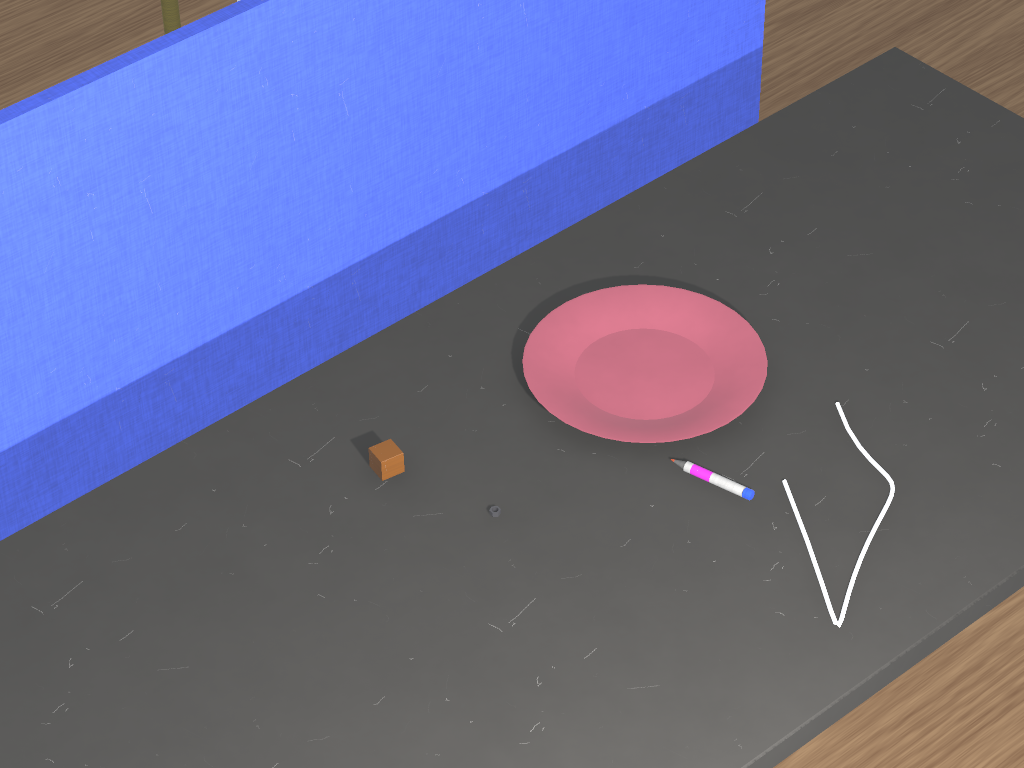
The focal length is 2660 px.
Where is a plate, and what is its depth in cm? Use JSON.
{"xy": [645, 363], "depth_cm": 265.8}
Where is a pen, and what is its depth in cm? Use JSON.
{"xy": [715, 479], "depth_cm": 252.1}
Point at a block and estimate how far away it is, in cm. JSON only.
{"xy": [386, 459], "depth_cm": 252.5}
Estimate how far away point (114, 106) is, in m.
2.61
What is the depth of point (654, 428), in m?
2.57
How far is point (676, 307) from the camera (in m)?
2.71
